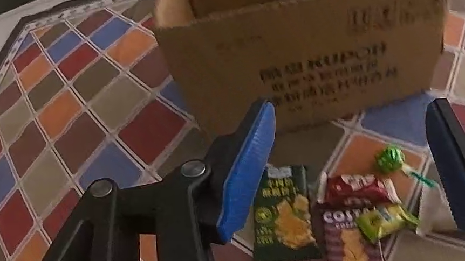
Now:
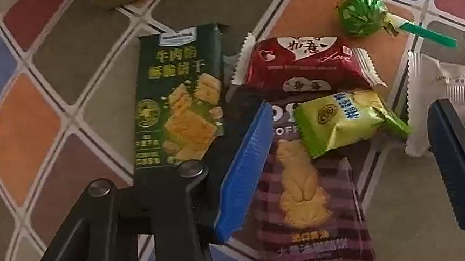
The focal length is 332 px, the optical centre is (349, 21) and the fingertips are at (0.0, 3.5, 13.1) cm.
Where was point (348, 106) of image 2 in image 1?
[385, 215]
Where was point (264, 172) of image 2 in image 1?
[335, 246]
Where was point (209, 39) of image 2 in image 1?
[299, 174]
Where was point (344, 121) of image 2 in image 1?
[385, 223]
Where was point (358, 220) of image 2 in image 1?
out of view
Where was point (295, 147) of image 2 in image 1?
[351, 233]
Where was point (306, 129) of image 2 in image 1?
[364, 227]
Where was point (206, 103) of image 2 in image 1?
[301, 211]
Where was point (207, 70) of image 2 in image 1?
[300, 192]
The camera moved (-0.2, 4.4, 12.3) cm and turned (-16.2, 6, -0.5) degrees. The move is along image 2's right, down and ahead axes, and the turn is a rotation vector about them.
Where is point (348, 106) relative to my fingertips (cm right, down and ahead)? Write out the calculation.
Match in image 1: (385, 215)
Lens distortion: too large to triangulate
Estimated depth: about 12.9 cm
Right of the camera = (x - centre x) * depth / focal length = (348 - 349) * 12.9 / 332 = 0.0 cm
Down from the camera = (y - centre y) * depth / focal length = (106 - 21) * 12.9 / 332 = 3.3 cm
Offset = (right, down, depth) - fingertips = (0.0, 3.3, 12.9) - (0.0, 3.5, 13.1) = (0.0, -0.2, -0.2) cm
Is that point where the fingertips would close? yes
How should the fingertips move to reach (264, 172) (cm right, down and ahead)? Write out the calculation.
Match in image 1: (335, 246)
Lens distortion: too large to triangulate
Estimated depth: about 12.0 cm
Right of the camera: about -3.4 cm
Down from the camera: about 6.1 cm
Offset = (right, down, depth) - fingertips = (-3.4, 6.1, 12.0) - (0.0, 3.5, 13.1) = (-3.4, 2.6, -1.1) cm
Is that point where the fingertips would close? no
